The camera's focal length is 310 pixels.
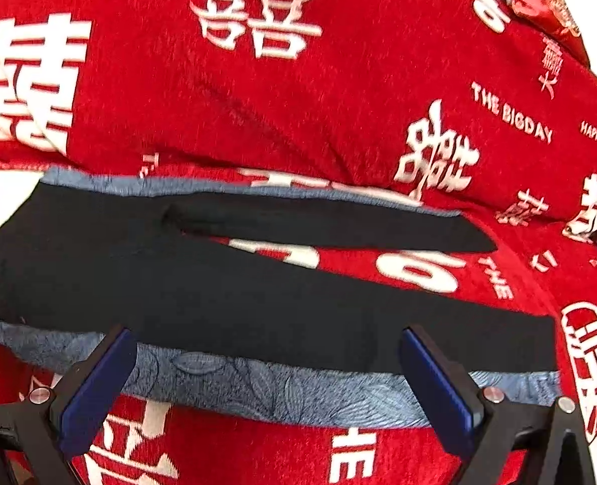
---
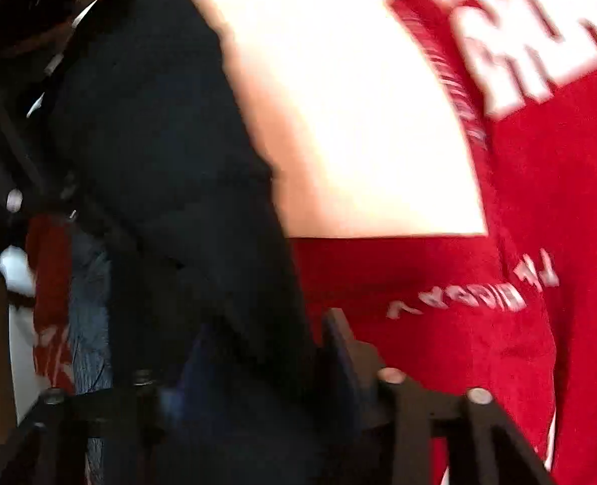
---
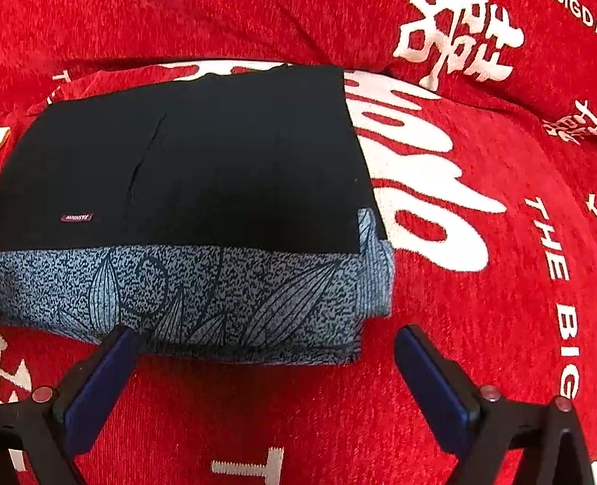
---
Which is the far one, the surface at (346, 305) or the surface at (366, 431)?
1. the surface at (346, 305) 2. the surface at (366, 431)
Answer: 2.
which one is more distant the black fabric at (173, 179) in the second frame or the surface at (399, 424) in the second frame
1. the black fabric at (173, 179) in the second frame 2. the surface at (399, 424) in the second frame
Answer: 1.
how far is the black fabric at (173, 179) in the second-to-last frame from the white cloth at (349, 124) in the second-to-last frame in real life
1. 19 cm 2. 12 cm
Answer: 1.
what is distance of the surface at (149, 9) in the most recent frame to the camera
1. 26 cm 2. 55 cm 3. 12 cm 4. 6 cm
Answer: 1.
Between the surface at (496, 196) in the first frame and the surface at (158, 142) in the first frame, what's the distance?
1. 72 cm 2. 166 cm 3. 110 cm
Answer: 1.
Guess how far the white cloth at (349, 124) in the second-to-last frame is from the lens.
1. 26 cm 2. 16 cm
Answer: 1.
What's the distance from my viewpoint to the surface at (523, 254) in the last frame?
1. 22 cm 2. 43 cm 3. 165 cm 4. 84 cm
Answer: 1.
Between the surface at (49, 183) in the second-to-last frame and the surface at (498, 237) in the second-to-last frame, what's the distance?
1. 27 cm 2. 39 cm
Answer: 2.
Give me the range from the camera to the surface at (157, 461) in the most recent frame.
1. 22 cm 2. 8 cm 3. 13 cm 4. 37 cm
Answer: 3.
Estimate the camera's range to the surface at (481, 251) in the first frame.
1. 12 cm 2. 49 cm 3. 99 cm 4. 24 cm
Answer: 2.
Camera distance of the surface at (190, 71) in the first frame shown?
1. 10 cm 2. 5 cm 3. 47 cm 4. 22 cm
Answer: 3.
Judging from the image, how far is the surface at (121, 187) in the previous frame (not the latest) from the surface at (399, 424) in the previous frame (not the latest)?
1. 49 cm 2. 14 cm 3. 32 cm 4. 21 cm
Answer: 2.
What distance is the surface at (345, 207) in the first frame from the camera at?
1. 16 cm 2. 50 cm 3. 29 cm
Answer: 2.
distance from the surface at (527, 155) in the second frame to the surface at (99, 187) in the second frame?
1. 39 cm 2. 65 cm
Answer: 1.
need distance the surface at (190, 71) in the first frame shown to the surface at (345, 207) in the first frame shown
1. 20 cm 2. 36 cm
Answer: 2.
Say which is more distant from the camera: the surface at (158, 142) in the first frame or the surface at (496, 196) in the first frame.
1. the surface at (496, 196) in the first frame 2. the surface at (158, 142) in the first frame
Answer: 1.
